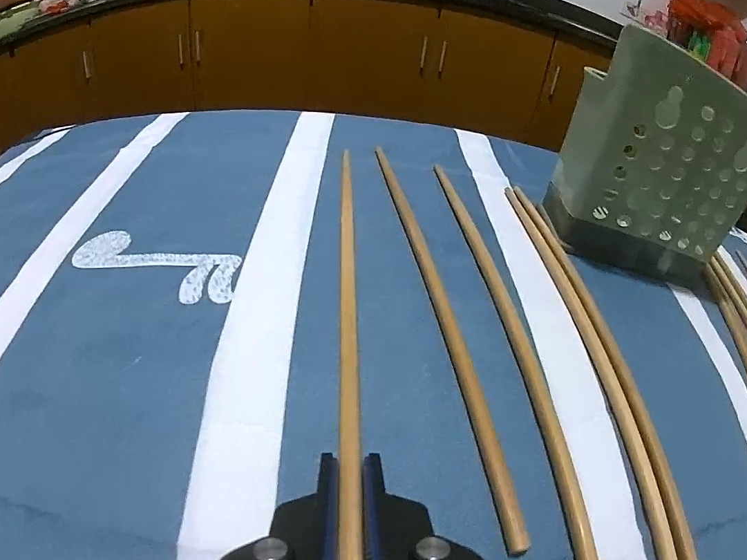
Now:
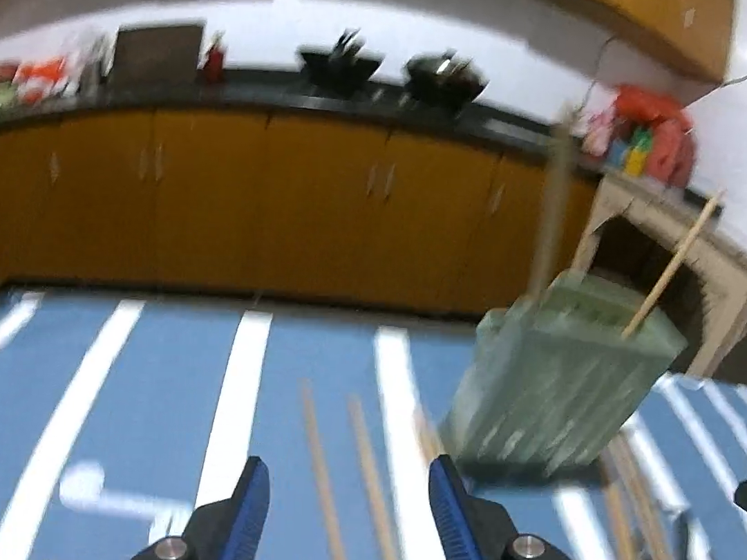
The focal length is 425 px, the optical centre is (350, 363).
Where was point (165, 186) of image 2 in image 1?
[205, 68]
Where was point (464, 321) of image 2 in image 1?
hidden
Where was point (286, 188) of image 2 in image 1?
[334, 63]
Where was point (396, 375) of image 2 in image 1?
[483, 160]
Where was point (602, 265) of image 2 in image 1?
hidden
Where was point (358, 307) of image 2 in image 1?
hidden
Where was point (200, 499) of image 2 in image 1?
[250, 253]
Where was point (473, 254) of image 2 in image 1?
[531, 135]
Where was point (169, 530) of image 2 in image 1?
[211, 277]
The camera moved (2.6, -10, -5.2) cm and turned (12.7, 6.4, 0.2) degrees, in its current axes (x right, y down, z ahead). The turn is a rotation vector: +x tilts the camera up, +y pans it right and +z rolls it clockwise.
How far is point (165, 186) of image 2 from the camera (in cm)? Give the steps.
Match in image 1: (205, 68)
Lens distortion: too large to triangulate
Depth by eye ≈ 126.0 cm
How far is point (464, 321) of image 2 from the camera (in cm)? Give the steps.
Match in image 1: hidden, so can't triangulate
Depth by eye ≈ 171.7 cm
